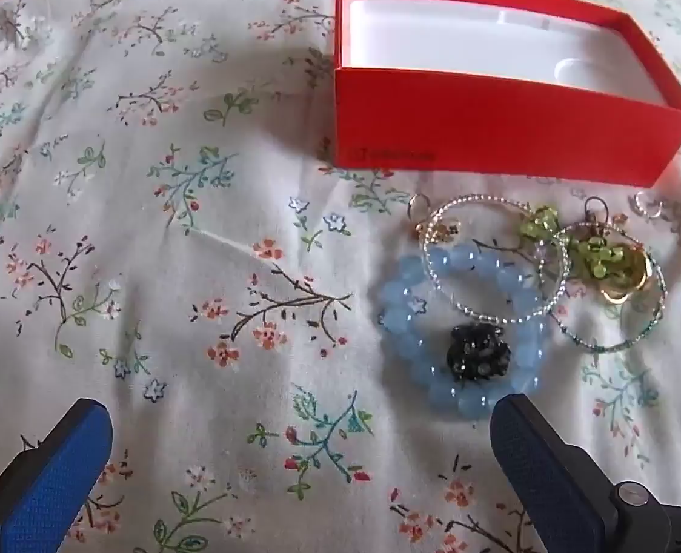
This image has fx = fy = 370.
Which object has the greater depth, the point at (191,1) or the point at (164,79)? -> The point at (191,1), by depth.
Which has more distance from the camera: the point at (441,295) or the point at (137,499)? -> The point at (441,295) is deeper.
how far between the point at (441,295) and the point at (485,15) -> About 180 mm apart.
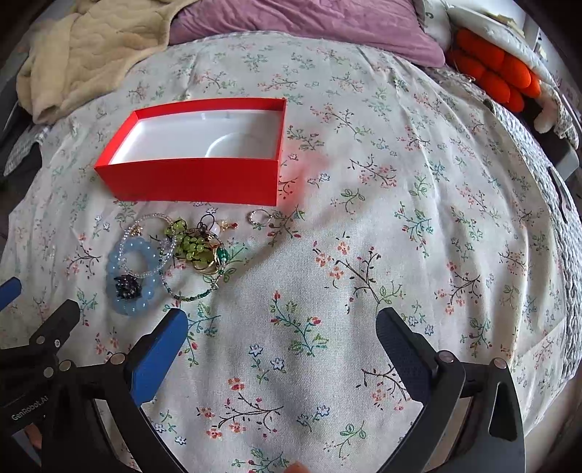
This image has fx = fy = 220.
Which object has the greater depth, the point at (317,380) or the point at (165,143)? -> The point at (165,143), by depth.
Which has more distance from the camera: the point at (468,170) or the point at (413,369)? -> The point at (468,170) is deeper.
how far between the point at (330,187) and the point at (354,223) -> About 48 mm apart.
